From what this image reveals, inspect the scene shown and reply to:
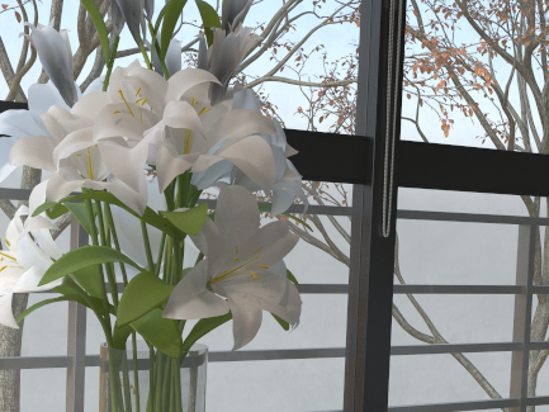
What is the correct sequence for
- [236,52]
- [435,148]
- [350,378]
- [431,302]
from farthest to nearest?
[350,378] > [431,302] > [435,148] > [236,52]

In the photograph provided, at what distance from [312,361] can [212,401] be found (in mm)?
329

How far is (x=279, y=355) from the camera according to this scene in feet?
16.7

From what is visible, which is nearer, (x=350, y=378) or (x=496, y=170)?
(x=496, y=170)

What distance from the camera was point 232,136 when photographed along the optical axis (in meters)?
1.39

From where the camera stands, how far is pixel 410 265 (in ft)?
11.5

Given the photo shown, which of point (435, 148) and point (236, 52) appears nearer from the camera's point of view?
point (236, 52)

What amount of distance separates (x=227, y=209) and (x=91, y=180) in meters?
0.17

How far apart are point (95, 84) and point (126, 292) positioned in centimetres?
38

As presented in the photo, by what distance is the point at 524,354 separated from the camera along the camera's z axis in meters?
4.97

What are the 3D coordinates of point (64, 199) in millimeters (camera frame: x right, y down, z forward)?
(-244, -6, 1349)

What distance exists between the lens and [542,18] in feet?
53.1

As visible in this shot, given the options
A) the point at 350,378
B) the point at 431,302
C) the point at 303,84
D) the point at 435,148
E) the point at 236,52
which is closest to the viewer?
the point at 236,52

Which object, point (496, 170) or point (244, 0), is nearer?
point (244, 0)

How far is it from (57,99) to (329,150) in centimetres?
75

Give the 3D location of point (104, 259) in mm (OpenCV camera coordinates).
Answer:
(-201, 64, 1365)

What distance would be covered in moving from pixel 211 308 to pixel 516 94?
2.68 m

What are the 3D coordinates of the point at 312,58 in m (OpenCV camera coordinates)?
(0.12, -0.47, 3.66)

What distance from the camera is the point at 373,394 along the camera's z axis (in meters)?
2.19

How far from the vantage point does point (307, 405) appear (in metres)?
3.34

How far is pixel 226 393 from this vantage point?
133 inches

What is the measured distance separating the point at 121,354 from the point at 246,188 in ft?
0.87

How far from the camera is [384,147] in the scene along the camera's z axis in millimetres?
2200
